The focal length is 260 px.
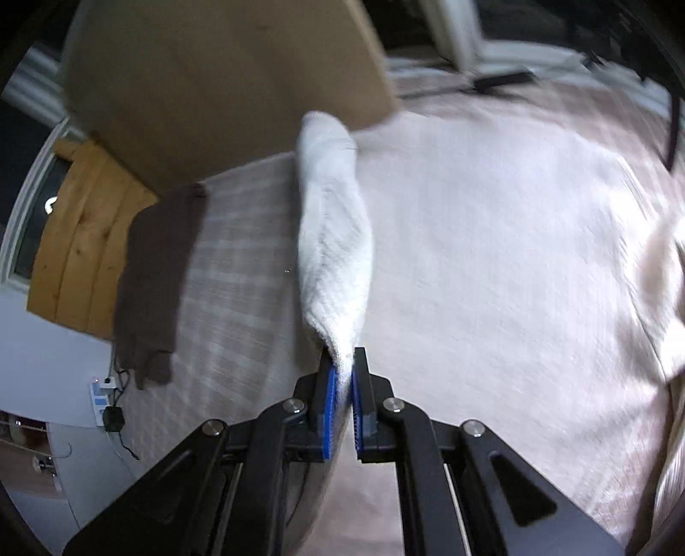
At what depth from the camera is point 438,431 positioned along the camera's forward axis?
64 millimetres

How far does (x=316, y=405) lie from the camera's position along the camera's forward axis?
0.075 metres

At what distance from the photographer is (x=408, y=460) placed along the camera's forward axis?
51 millimetres

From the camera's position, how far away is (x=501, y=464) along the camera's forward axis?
4.6 centimetres

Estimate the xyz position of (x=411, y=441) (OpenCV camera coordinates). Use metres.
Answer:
(0.018, 0.039, 0.056)

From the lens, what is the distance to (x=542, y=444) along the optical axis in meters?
0.102

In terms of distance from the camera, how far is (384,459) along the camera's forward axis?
2.41 inches

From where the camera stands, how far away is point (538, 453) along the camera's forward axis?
10.1 centimetres

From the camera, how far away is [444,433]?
0.206 feet

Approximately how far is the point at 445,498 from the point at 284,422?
0.154 ft

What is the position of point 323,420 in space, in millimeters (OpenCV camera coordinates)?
(-5, 39, 69)

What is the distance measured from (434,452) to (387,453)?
15 mm

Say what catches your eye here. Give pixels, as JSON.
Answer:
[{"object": "plaid blanket", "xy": [240, 257]}, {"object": "sweater", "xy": [492, 257]}, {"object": "tan board", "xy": [214, 77]}, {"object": "brown garment", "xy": [159, 274]}, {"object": "sleeve", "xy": [334, 223]}]

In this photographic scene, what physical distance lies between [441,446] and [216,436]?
6.2 cm
